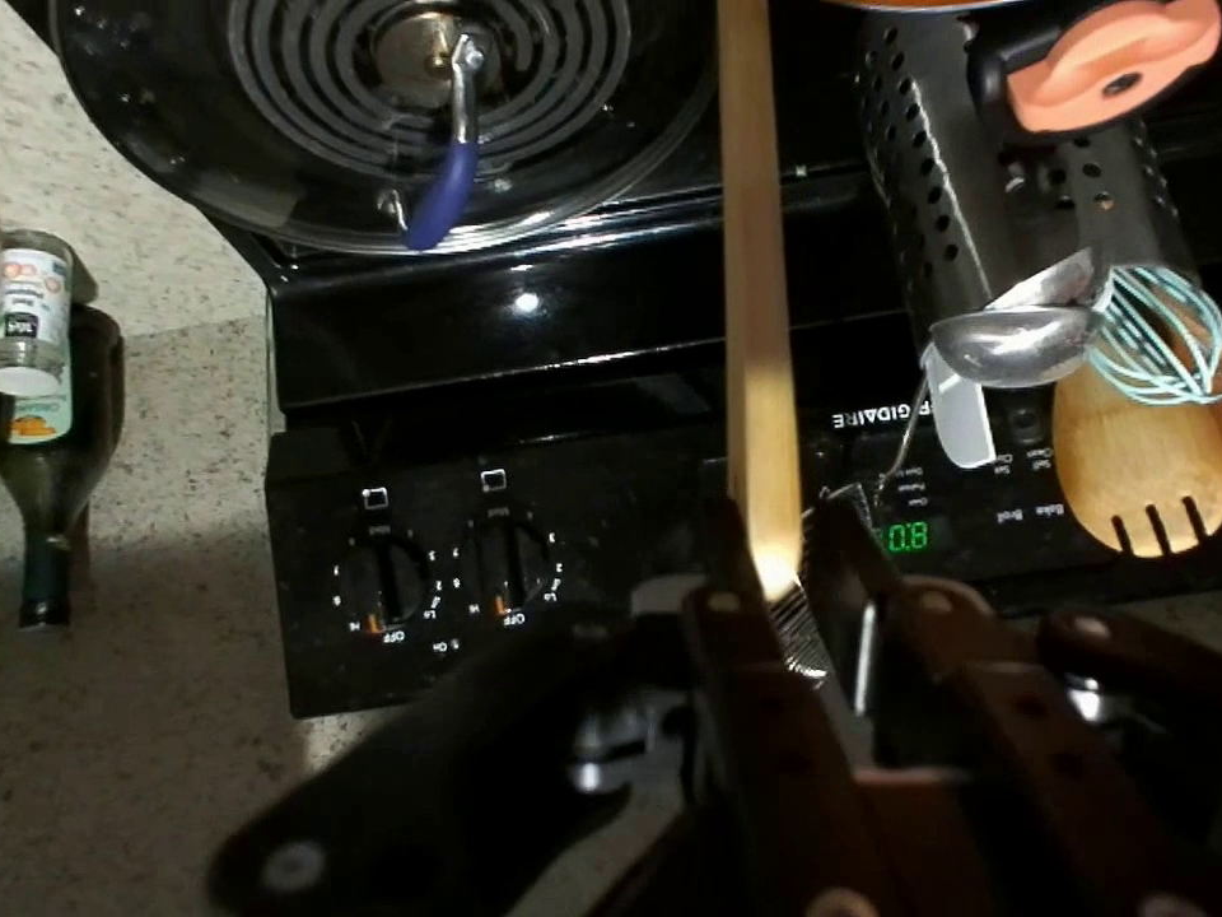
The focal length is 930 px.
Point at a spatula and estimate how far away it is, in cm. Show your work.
Position in the image: (1141, 456)
Opposite edges: (1108, 546), (1157, 405)
Size in pixels = √((1157 - 1108)² + (546 - 405)²) = 149 px
True size ≈ 6.0 cm
Depth = focal length · true size / size in pixels = 930 · 6.0 / 149 = 37.4 cm
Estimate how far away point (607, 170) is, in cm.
55.4
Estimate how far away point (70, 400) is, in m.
0.672
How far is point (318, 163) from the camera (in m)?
0.502
